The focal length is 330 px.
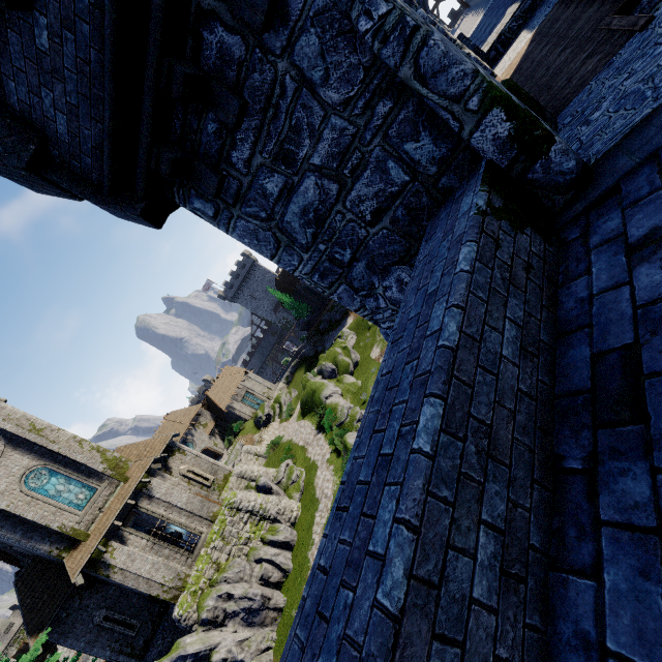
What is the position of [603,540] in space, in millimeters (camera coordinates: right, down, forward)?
(1493, 1148, 1813)

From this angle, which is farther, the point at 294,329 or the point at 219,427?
the point at 294,329

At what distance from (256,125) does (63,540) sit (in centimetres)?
2493

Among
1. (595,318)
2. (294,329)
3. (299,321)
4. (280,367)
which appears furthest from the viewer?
(280,367)

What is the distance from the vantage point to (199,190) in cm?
485

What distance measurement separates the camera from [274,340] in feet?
248

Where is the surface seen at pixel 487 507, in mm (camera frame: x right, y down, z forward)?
(925, 1041, 1953)

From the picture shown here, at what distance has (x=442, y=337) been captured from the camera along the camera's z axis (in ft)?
7.88

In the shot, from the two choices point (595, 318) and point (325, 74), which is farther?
point (325, 74)

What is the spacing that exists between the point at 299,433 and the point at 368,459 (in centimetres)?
3156

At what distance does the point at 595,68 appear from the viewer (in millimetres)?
4559

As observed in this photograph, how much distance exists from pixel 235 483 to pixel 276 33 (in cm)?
2896

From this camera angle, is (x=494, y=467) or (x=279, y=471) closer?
(x=494, y=467)

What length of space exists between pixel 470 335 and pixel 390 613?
173cm

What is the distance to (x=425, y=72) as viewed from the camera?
319 centimetres

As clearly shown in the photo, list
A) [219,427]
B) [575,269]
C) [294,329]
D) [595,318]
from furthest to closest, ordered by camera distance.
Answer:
1. [294,329]
2. [219,427]
3. [575,269]
4. [595,318]

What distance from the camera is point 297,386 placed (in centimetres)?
5062

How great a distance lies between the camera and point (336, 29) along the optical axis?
10.8ft

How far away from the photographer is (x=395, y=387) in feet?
8.68

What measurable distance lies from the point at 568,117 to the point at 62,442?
92.4ft

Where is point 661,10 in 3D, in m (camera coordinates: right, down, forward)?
(3.91, -3.79, 3.91)

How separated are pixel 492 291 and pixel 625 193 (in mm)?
1605

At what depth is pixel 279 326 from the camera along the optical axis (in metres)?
73.8
